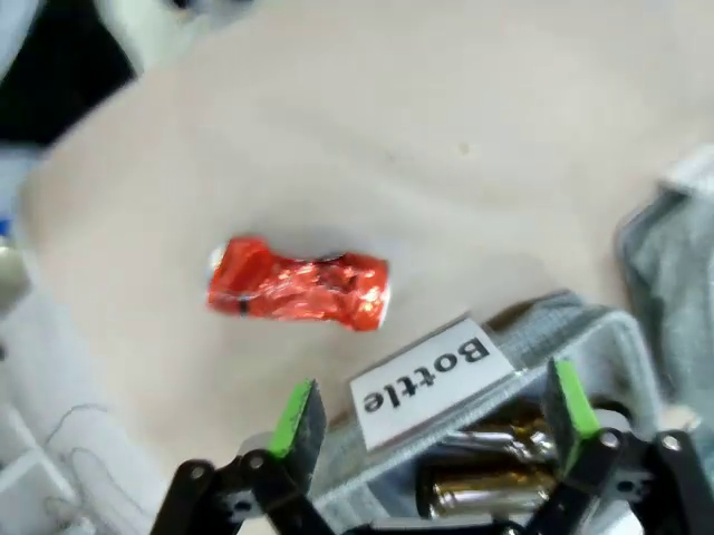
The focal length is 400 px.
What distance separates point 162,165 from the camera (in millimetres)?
292

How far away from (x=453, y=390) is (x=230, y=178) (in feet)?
0.738

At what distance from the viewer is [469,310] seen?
316 millimetres

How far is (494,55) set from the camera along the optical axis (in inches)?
11.75

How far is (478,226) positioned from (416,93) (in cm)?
11.8

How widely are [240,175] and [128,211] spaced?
101 mm

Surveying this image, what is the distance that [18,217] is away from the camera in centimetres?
28.7

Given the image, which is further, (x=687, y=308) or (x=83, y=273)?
(x=83, y=273)

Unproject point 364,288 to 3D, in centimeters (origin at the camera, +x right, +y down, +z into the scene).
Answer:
(0.5, 0.9, 26.2)

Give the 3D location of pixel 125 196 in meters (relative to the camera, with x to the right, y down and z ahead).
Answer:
(-0.191, -0.064, 0.293)

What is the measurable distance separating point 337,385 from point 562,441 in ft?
0.753

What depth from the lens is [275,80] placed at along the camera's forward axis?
292 mm

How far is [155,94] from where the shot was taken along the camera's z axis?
0.287 meters

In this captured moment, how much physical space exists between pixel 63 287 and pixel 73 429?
0.471 ft

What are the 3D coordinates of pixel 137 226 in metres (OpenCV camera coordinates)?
(-0.179, -0.038, 0.296)

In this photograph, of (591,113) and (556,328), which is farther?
(591,113)

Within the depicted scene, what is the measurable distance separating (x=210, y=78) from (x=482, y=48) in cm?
23.0

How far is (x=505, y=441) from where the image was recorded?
0.969ft

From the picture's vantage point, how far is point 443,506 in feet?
0.919

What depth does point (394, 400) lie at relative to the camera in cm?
27.3

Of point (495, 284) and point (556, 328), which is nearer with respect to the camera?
point (556, 328)
